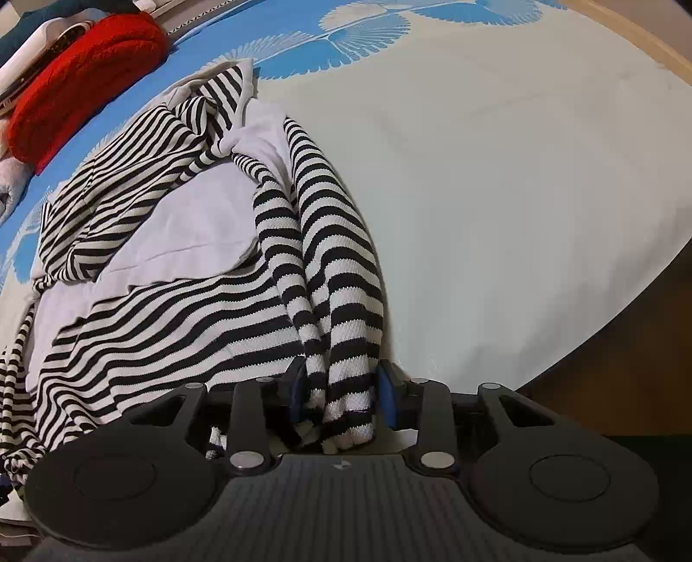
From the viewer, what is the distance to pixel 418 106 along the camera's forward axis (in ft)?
0.877

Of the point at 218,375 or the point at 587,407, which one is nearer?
the point at 587,407

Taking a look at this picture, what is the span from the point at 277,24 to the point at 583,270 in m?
0.712

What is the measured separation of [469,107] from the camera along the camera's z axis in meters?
0.252

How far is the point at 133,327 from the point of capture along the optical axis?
22.5cm

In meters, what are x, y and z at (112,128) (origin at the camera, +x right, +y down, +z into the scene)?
(-0.510, -0.356, 0.509)

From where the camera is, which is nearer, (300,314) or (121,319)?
(300,314)

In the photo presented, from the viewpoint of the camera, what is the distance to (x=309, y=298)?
0.172m

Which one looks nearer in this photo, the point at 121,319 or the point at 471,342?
the point at 471,342

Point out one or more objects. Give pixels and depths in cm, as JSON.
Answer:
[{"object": "bedspread", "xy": [498, 195], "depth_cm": 20.7}]

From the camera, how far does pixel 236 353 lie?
19.2cm

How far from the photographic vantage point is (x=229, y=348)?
7.68 inches

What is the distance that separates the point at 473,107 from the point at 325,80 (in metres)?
0.182

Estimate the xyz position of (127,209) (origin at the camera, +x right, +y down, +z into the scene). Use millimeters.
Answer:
(-226, -85, 276)

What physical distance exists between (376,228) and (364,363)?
0.367ft

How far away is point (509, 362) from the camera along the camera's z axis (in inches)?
6.37

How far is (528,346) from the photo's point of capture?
0.162 metres

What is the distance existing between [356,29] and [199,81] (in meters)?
0.259
